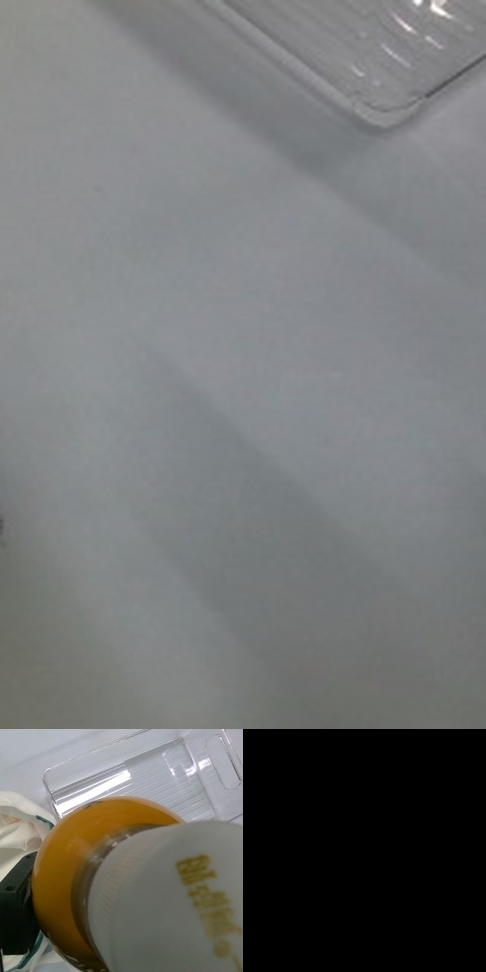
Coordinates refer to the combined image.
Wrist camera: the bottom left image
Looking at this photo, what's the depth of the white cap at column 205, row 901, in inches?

Estimated at 1.9 inches.

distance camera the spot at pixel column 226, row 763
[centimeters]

I'd estimate 40.5 centimeters.

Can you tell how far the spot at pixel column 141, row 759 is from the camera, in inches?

14.1 inches, roughly.

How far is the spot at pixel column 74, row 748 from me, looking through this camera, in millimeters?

It's about 327 millimeters away.

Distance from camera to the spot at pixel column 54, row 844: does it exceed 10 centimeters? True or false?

False.

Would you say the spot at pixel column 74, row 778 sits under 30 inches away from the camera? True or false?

True.

